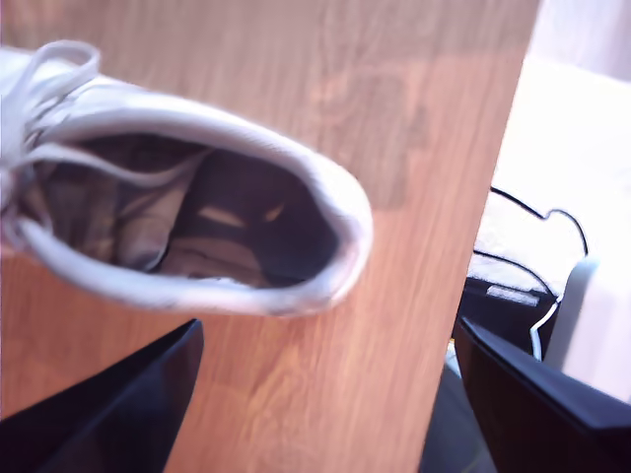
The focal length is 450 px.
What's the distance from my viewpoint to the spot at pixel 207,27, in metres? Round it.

0.24 metres

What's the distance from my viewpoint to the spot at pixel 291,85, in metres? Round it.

0.25 metres

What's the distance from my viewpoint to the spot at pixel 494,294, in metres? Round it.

0.74 metres

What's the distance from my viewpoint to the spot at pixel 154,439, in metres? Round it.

0.10 metres

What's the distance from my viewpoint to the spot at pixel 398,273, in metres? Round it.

0.26 metres

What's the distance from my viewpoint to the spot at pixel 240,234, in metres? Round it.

0.23 metres

